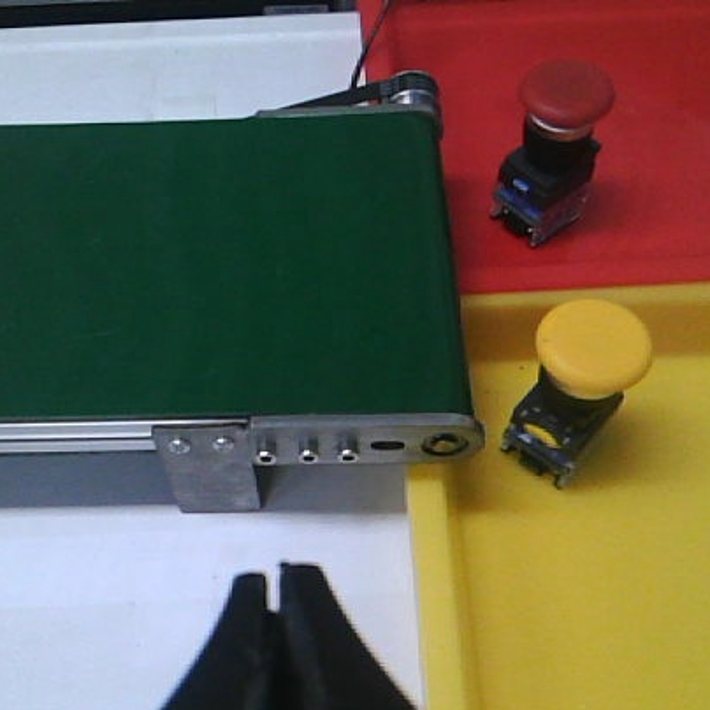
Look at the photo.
From the image, the width of the red button at (566, 95) is estimated at 0.037 meters.
As the crow flies, the yellow tray at (630, 637) to the yellow button at (594, 343) is 0.110 meters.
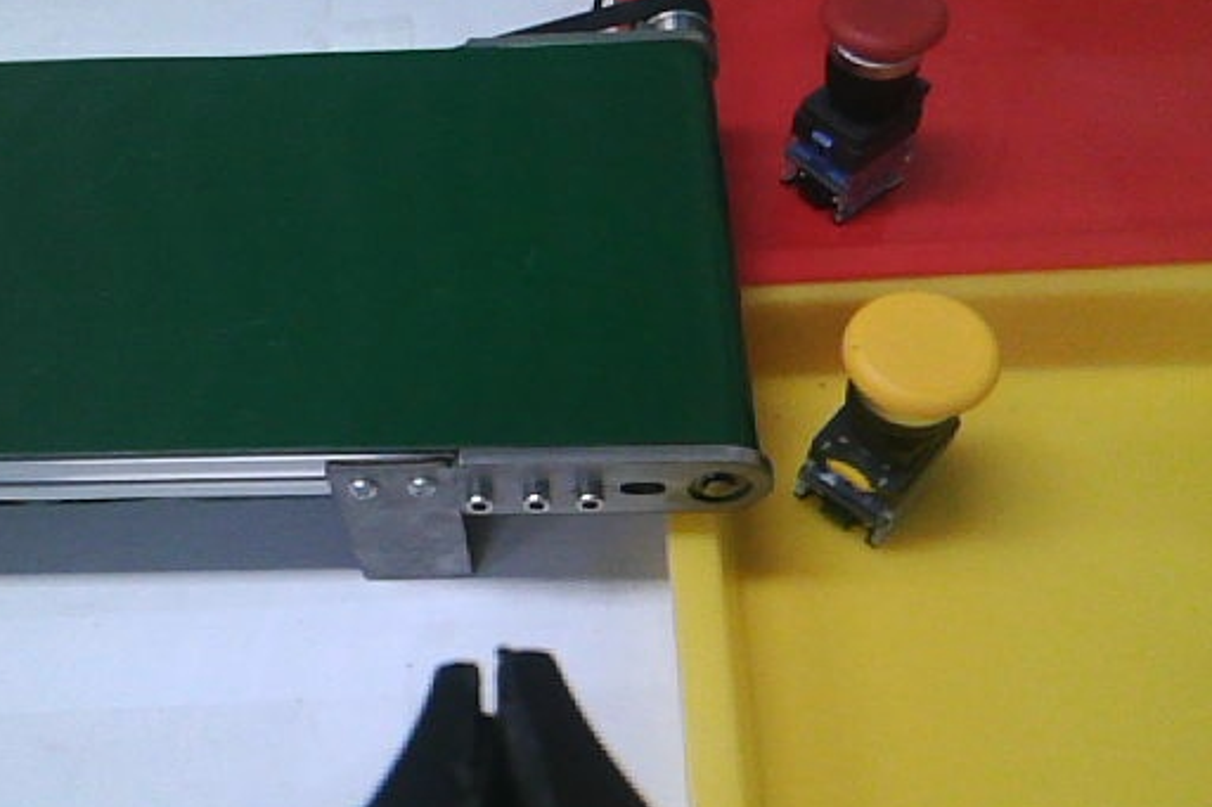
As the crow flies, the red tray at (1085, 138) to the yellow button at (922, 351) is 0.198 meters.
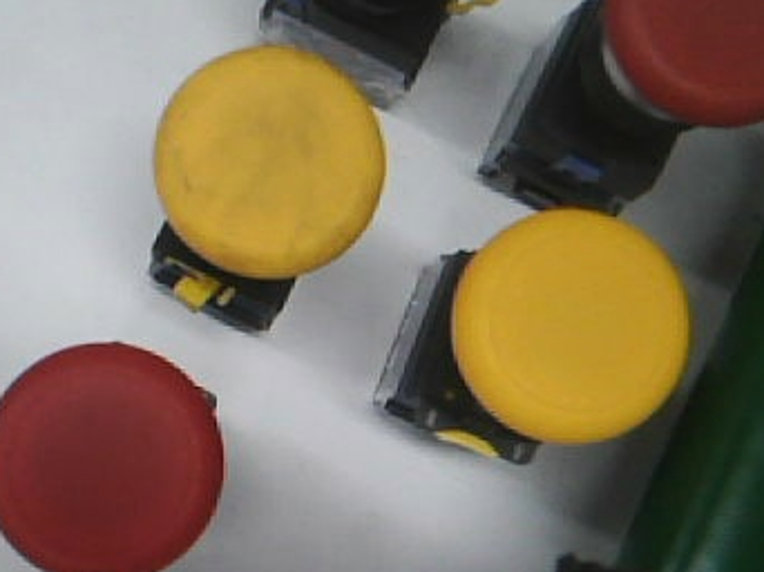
As the crow flies, the yellow button at (271, 159) to the red button at (101, 454) is 0.055 meters.
